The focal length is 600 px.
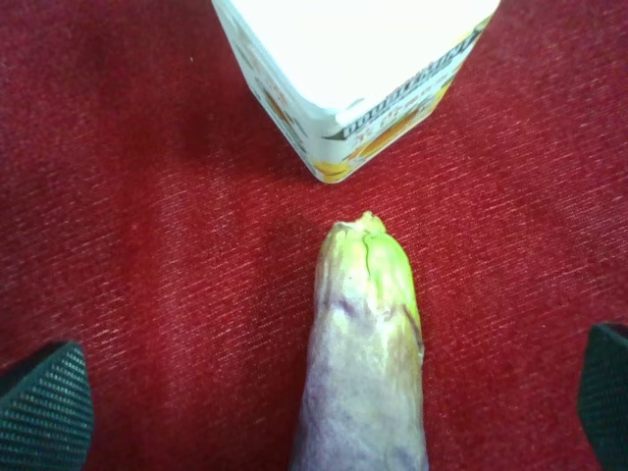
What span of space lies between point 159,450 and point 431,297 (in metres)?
0.087

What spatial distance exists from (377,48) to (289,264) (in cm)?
8.5

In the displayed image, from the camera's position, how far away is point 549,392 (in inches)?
6.63

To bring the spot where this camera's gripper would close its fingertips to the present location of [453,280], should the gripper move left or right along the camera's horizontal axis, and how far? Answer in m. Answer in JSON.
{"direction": "right", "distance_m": 0.035}

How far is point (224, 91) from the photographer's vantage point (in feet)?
0.575

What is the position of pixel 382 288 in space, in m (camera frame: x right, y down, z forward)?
(0.015, 0.012, 0.138)

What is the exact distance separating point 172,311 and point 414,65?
10.3 centimetres

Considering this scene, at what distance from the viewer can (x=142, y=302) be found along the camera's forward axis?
6.72 inches

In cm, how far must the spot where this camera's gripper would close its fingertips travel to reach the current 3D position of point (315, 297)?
3.0

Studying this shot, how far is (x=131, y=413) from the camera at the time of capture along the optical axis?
0.169 meters

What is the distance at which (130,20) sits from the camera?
6.96 inches

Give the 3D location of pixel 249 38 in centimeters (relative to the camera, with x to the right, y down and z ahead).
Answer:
(-1.2, -3.4, 10.4)

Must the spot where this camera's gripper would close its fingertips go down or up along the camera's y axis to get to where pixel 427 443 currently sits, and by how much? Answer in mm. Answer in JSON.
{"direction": "down", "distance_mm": 30}

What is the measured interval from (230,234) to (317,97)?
0.083 meters

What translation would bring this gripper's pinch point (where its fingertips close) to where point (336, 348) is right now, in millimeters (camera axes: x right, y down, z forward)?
(1, -2, 18)

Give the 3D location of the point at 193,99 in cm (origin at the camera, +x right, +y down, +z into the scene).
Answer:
(-3.6, -4.0, 17.5)

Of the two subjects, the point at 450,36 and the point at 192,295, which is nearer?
the point at 450,36

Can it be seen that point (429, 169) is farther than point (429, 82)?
Yes

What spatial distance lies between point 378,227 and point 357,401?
0.041m

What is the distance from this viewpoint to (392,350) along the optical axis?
137 millimetres

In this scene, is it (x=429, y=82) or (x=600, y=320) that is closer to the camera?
(x=429, y=82)

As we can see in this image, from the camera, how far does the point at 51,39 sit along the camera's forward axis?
0.177 m

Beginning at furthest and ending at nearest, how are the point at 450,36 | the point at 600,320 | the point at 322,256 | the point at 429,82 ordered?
1. the point at 600,320
2. the point at 322,256
3. the point at 429,82
4. the point at 450,36

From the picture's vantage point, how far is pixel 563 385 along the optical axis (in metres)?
0.168

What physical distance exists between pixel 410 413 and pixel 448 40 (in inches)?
3.23

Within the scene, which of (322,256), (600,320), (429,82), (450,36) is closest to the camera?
(450,36)

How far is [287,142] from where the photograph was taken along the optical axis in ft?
0.570
